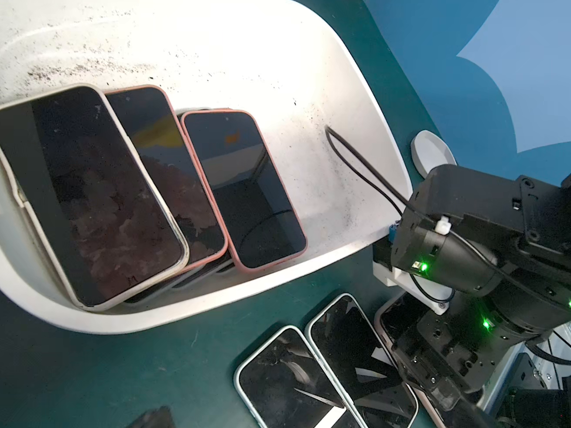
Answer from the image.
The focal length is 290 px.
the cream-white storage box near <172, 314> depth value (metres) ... 0.170
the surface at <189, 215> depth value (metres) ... 0.234
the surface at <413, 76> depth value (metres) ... 0.612
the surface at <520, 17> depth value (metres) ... 0.479
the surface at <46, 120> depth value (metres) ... 0.224
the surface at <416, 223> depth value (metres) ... 0.168
